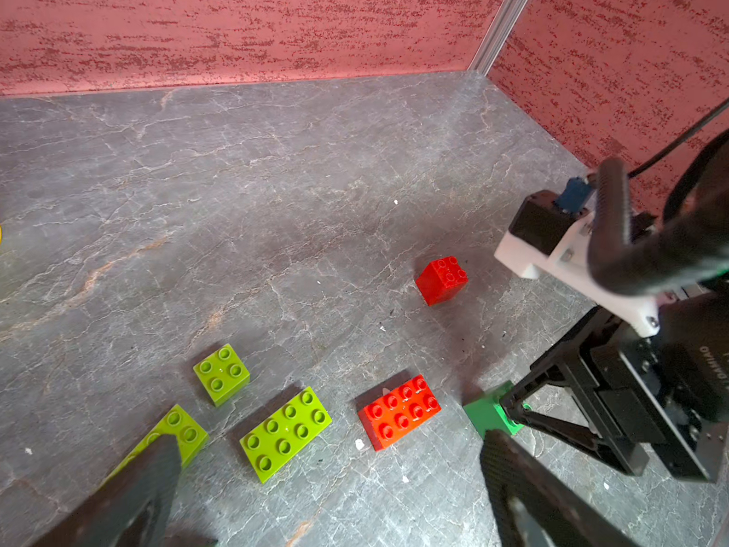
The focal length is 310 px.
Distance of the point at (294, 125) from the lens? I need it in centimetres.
The depth is 45.3 centimetres.

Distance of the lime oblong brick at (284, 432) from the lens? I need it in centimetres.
It's 22.6 centimetres away.

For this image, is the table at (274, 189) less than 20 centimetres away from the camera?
nope

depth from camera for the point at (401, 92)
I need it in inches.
I'd estimate 23.6 inches.

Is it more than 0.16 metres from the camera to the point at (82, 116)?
yep

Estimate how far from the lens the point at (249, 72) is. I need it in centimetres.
Depth: 49.2 centimetres.

